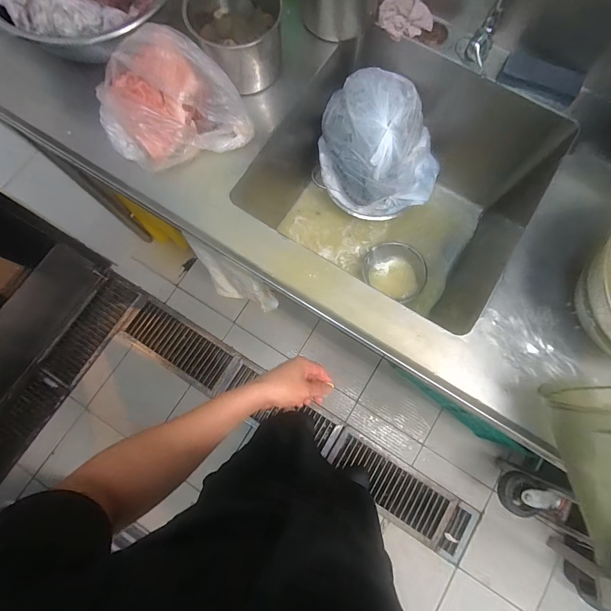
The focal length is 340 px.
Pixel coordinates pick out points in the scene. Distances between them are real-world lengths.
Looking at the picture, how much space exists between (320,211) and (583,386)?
75.7 centimetres

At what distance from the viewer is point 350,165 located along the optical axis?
0.822 m

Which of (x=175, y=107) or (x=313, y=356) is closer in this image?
(x=175, y=107)

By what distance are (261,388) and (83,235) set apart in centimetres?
123.1

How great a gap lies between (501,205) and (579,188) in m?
0.264

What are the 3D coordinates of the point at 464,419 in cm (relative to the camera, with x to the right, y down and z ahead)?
(62.8, 45.1, 132.7)

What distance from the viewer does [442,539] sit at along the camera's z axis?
1.287 meters

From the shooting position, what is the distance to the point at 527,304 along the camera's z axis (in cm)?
59.2

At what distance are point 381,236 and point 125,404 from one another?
1.208 m

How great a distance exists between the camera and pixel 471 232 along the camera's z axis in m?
1.002

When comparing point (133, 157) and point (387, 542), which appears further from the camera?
point (387, 542)

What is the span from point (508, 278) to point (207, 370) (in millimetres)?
1182

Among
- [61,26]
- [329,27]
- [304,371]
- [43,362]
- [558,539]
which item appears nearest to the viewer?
[304,371]

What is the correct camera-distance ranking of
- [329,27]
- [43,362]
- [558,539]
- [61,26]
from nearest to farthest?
[61,26] < [329,27] < [558,539] < [43,362]

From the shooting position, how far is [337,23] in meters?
0.696

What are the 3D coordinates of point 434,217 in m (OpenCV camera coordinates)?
(0.386, -0.265, 1.009)

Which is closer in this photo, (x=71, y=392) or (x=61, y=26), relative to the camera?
(x=61, y=26)

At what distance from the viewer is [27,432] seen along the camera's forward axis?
1389 mm

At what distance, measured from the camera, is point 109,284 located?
149.7 centimetres

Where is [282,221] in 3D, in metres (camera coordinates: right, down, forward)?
(-0.070, -0.251, 1.007)

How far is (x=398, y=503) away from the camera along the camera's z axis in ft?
4.280

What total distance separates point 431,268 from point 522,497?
0.786 m

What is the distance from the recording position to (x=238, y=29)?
680 mm
